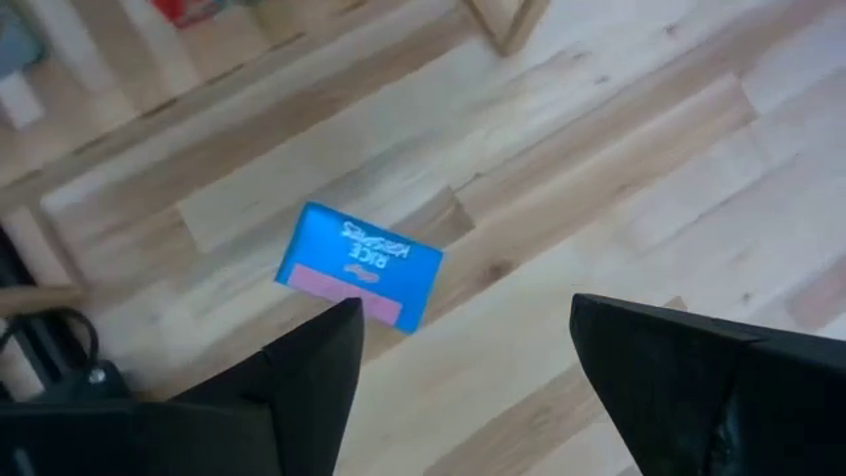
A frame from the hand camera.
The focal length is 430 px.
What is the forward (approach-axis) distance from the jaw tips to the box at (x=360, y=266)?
0.095 metres
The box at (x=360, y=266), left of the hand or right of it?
Left
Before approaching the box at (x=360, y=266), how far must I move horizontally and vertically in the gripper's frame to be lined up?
Left 0.043 metres, then down 0.027 metres
